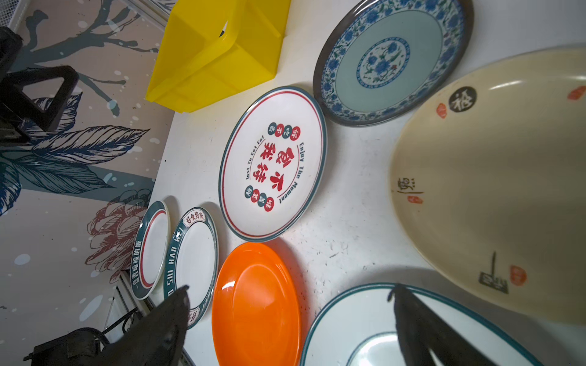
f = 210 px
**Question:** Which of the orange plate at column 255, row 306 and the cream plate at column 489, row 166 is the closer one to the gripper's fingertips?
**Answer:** The cream plate.

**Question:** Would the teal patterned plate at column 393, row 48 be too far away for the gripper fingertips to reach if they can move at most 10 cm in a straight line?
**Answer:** Yes.

